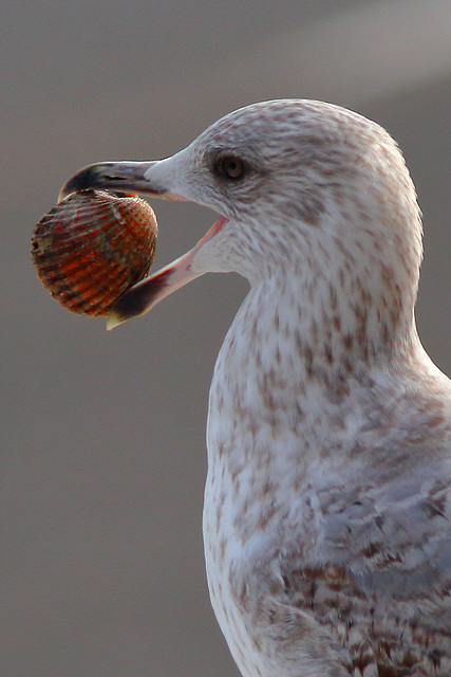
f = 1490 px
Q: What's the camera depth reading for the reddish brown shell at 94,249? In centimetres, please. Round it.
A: About 51 cm
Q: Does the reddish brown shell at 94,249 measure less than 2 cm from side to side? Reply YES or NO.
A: NO
